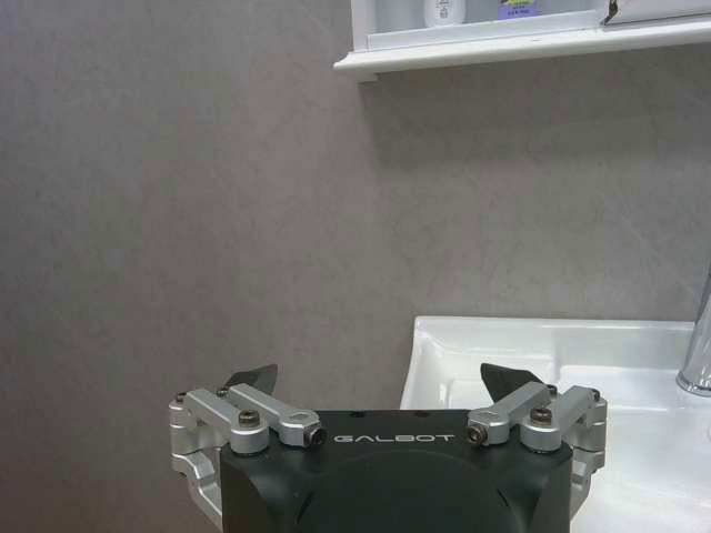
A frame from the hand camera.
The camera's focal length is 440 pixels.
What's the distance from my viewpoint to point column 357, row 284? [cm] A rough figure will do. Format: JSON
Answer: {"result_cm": 73}
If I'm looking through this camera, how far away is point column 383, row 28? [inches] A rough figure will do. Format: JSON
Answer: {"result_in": 23}
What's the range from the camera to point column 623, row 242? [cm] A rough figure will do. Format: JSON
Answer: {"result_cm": 62}
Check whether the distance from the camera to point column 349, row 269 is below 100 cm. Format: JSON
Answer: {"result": true}
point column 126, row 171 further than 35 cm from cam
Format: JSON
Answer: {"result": true}
